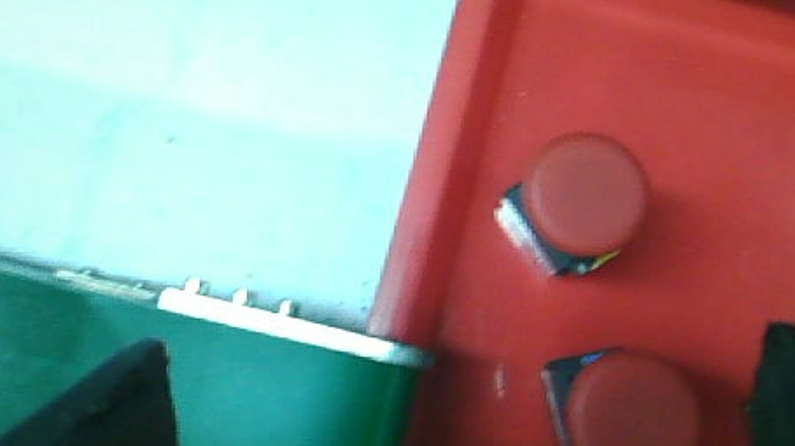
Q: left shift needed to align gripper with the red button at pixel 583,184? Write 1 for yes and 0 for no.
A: 0
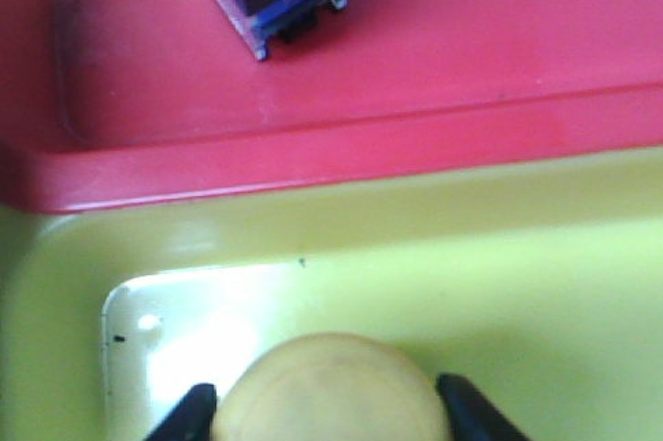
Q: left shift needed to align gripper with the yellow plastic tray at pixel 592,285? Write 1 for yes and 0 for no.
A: 0
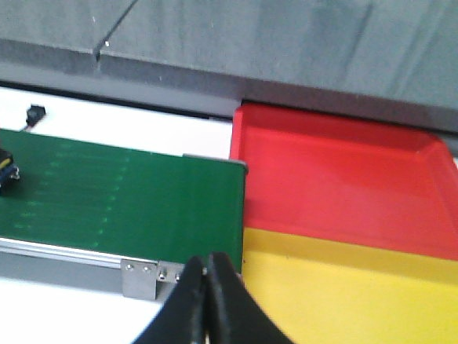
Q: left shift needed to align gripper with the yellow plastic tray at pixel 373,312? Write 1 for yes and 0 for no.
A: 0
